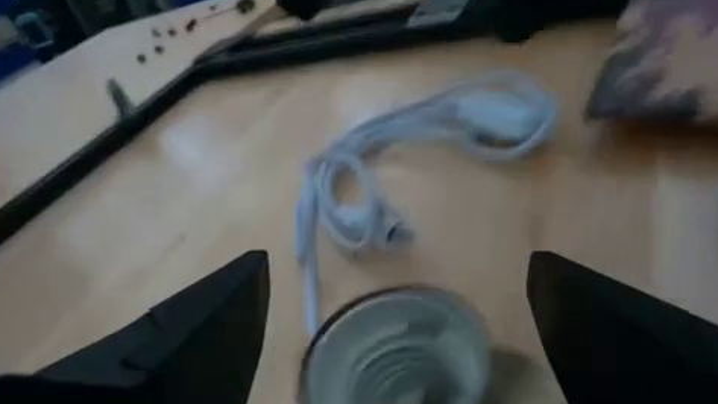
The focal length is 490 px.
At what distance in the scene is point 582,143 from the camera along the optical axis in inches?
10.17

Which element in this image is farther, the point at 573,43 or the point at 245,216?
the point at 573,43

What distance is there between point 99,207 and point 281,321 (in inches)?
9.95

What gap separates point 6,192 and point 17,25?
9.165ft

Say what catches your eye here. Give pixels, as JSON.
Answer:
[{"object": "white cord", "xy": [395, 126]}]

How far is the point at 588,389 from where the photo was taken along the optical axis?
0.086 metres

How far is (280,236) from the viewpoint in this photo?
0.930ft

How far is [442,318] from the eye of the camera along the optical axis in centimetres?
16.6

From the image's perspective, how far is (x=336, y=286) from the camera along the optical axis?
0.770 ft

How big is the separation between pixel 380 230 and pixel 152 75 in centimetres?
54.6

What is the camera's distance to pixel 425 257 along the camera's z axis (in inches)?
9.09

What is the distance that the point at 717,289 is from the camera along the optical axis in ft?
0.563

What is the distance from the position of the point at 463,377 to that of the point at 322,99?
0.308m

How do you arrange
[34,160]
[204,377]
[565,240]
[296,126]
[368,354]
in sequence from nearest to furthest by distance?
[204,377], [368,354], [565,240], [296,126], [34,160]

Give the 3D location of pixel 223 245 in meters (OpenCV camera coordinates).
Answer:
(-0.081, 0.026, 0.295)

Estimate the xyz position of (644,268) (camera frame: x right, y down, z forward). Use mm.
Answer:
(108, 25, 187)

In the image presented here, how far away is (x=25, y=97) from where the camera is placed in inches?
33.35

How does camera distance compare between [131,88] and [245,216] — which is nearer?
[245,216]
